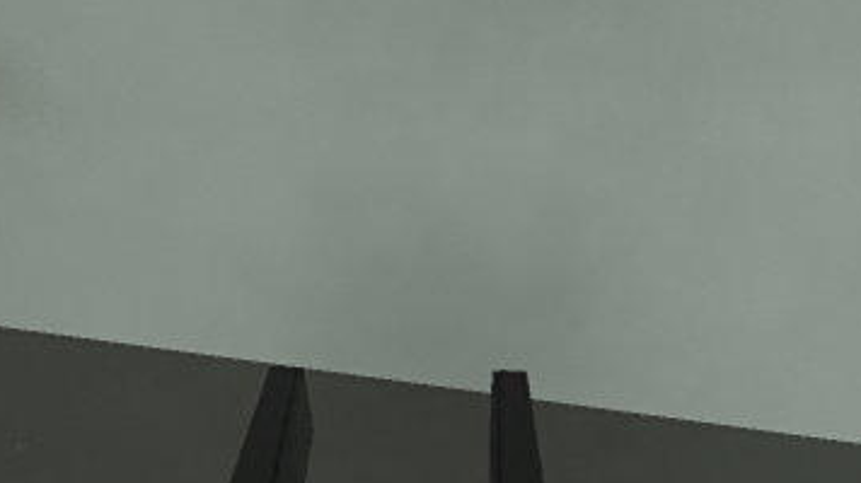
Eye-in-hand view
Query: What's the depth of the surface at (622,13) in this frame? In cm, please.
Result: around 16.3 centimetres
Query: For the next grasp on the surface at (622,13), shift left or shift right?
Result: right
